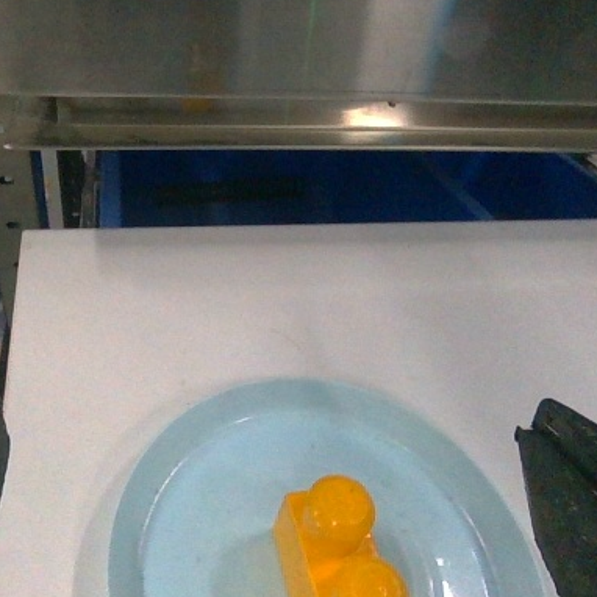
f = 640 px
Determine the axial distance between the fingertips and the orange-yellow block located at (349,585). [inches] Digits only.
2.4

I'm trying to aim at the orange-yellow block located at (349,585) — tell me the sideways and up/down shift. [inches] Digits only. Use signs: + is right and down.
(+1.6, +4.9)

